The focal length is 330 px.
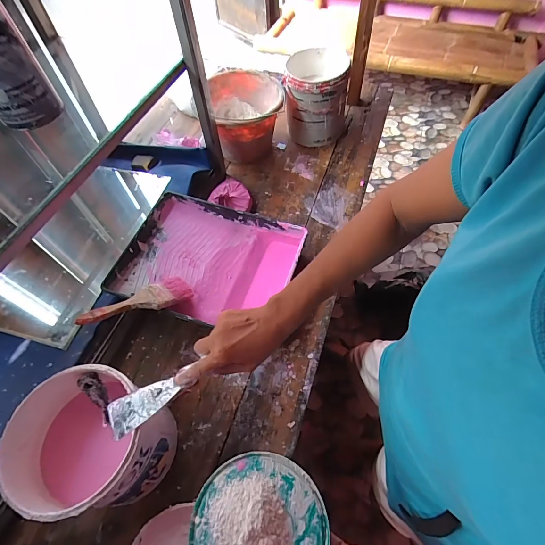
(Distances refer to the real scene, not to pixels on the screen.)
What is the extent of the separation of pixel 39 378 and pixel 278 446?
0.47m

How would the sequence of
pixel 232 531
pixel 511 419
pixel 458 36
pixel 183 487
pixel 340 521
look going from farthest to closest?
1. pixel 458 36
2. pixel 340 521
3. pixel 183 487
4. pixel 232 531
5. pixel 511 419

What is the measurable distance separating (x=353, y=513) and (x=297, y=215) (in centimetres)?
100.9

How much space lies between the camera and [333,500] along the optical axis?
1.12 m

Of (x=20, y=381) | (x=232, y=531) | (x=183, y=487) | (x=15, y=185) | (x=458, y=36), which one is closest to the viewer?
(x=232, y=531)

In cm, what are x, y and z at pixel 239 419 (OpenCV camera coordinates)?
(-6.1, 26.8, 60.2)

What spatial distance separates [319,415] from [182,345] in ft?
2.60

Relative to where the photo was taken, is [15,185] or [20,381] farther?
[15,185]

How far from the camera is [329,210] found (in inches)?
33.59

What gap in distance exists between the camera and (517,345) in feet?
0.65

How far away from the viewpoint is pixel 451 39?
85.85 inches

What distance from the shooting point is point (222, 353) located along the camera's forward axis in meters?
0.39

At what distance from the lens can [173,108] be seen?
1130mm

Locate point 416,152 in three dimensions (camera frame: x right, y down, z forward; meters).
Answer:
(0.899, -0.748, 2.060)

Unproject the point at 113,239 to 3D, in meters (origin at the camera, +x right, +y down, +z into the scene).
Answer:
(-0.612, -0.126, 1.266)

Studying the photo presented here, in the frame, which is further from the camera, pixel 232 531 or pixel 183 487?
pixel 183 487

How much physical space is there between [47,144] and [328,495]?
140.7 cm

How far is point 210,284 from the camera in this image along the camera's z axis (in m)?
0.70

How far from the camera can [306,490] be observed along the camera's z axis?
1.332 feet

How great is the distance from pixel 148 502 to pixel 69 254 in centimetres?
91.1

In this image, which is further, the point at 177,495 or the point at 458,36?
the point at 458,36

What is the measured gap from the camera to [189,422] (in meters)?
0.60

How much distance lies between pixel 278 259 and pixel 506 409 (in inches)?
22.84
